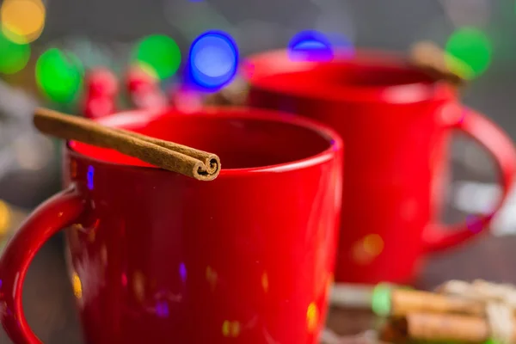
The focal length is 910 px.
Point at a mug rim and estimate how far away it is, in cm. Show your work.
Location: (226, 113)
Edge pixels: (66, 142), (342, 142)
Size in pixels = 342 - 66 = 276 px
Physical size ≈ 9.3 cm
Depth = focal length × physical size / size in pixels = 910 × 9.3 / 276 = 30.7 cm
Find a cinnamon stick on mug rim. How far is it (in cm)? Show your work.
Location: (130, 144)
Edge pixels: (33, 118), (219, 169)
Size in pixels = √((219 - 33)² + (169 - 118)²) = 193 px
Physical size ≈ 5.6 cm
Depth = focal length × physical size / size in pixels = 910 × 5.6 / 193 = 26.4 cm
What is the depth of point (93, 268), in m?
0.271
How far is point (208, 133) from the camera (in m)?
0.317
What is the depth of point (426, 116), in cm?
33.9
